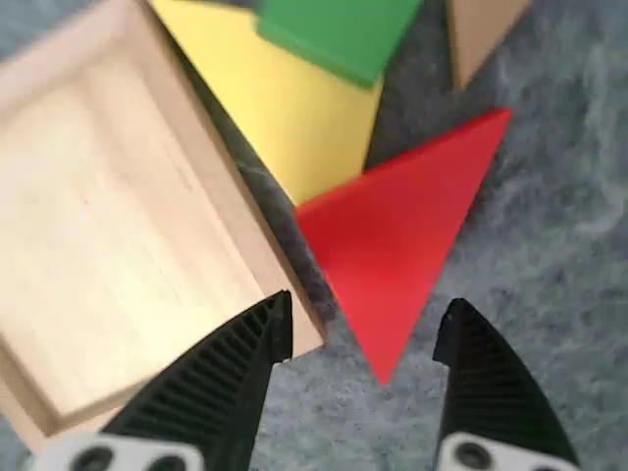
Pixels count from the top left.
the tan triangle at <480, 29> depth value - 122 millimeters.
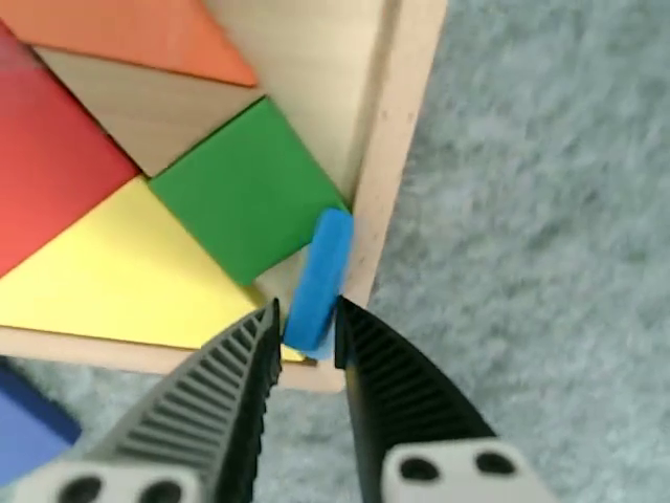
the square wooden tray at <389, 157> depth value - 122 millimeters.
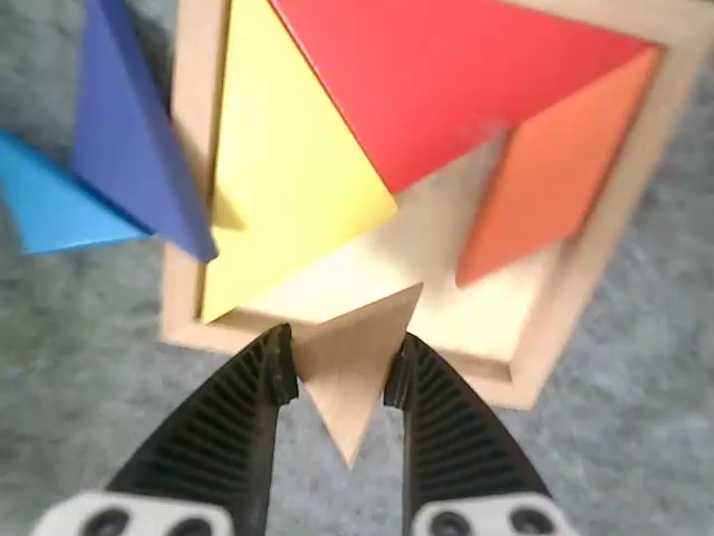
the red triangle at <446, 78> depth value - 123 millimeters.
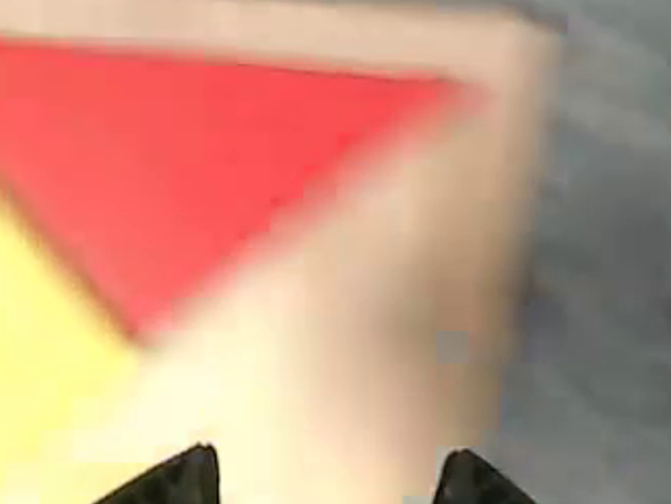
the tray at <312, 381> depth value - 169 millimeters.
